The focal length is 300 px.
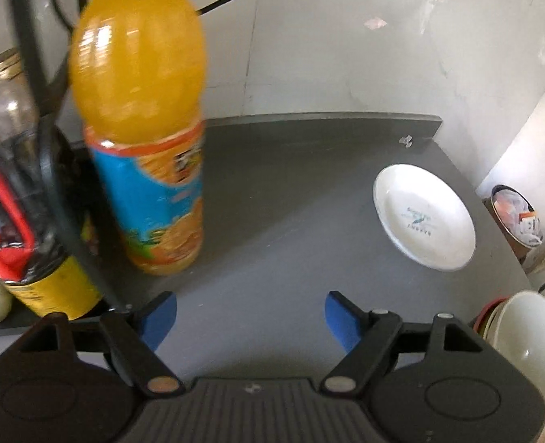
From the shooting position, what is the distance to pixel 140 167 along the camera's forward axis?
0.17 m

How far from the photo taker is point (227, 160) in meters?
0.41

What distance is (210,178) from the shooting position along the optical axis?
383mm

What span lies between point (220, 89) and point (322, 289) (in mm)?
268

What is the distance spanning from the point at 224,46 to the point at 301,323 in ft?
1.03

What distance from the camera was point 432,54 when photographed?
1.309ft

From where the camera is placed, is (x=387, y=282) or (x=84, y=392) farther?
(x=387, y=282)

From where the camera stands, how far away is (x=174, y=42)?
12.6 centimetres

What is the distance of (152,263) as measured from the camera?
266 mm

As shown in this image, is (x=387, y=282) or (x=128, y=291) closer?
(x=128, y=291)

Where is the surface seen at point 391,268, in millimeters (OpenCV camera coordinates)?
(150, 59, 355)

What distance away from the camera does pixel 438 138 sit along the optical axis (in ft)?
2.02

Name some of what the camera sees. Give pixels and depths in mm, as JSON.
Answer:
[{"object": "spice rack", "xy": [32, 76], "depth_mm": 96}]

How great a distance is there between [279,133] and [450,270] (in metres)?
0.32

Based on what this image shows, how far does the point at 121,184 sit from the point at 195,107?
6.9 centimetres

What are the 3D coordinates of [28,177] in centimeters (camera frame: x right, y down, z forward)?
(-14.6, -2.7, 13.6)

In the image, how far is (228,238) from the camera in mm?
338

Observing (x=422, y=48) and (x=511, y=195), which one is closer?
(x=422, y=48)
